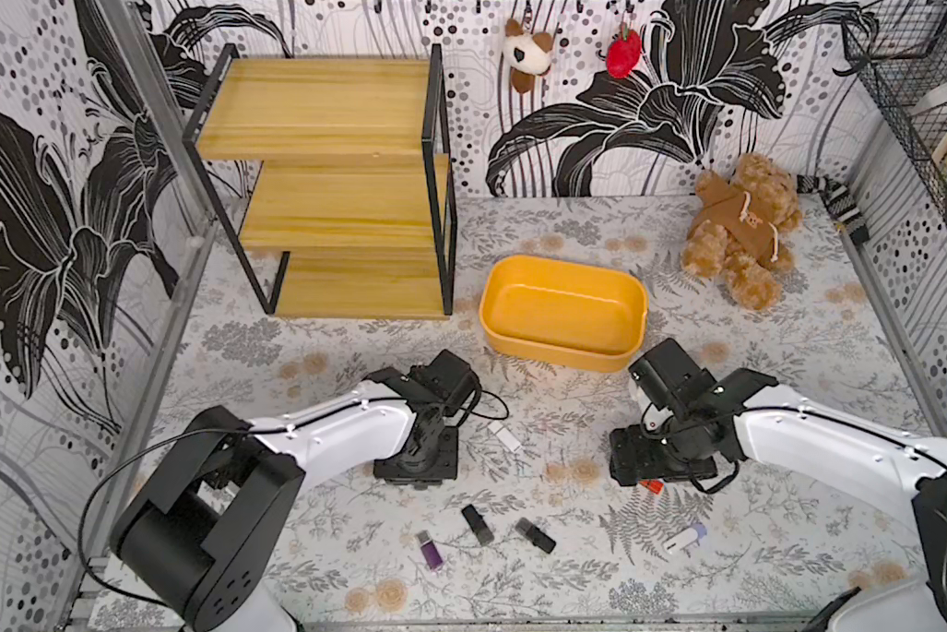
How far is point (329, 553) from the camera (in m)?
0.850
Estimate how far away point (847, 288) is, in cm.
111.4
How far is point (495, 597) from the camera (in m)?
0.812
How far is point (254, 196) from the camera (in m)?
1.008
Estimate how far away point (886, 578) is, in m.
0.820
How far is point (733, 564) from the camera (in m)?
0.832
